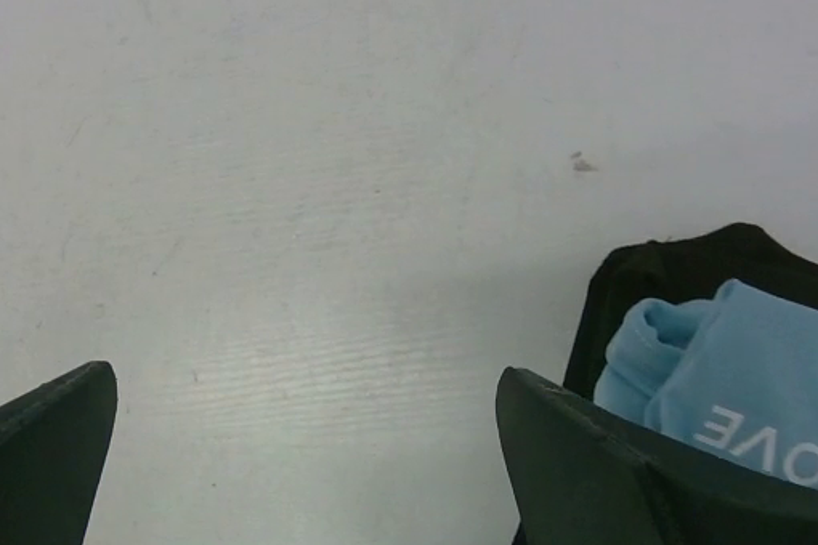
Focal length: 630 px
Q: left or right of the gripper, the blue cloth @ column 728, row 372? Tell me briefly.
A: Hmm, right.
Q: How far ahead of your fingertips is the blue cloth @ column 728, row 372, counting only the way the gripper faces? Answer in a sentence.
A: I'd say 0.7 inches.
